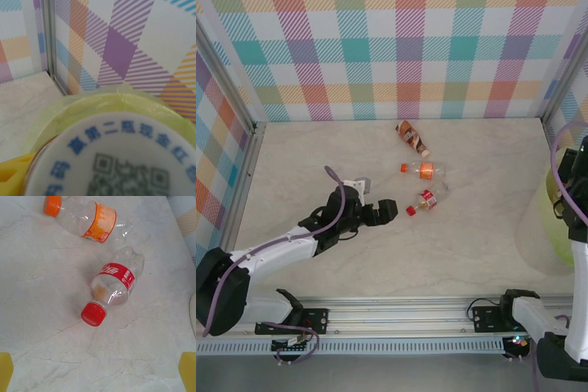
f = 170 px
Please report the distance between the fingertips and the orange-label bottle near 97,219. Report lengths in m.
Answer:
approx. 0.231 meters
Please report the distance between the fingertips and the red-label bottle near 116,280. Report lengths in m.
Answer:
approx. 0.155 meters
